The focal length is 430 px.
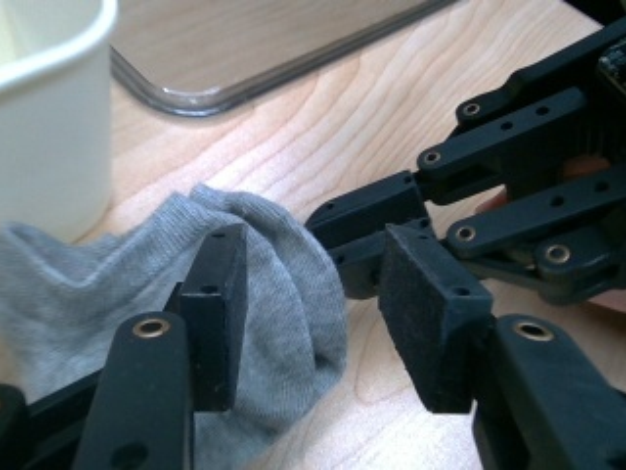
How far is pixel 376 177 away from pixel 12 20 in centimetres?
15.2

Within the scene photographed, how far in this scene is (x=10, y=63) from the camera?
0.137 m

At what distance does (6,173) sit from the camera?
0.292ft

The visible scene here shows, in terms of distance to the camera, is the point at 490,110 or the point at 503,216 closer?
the point at 503,216

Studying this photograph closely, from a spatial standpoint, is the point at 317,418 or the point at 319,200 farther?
the point at 319,200

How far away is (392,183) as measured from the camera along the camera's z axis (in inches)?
5.58

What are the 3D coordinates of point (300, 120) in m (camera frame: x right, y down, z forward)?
(-0.007, -0.056, 0.207)

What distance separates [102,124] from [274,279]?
0.062 metres

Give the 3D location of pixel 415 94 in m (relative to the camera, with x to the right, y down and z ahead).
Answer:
(0.058, -0.080, 0.248)

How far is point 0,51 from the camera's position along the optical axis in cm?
13.2

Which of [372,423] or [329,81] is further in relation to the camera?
[329,81]

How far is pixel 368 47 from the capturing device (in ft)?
0.851

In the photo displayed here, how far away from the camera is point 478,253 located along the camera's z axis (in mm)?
121

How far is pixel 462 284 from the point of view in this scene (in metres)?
0.068

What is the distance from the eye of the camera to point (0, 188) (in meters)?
0.091

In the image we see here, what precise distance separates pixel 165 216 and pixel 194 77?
4.75 inches

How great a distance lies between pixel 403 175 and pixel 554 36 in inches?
11.70
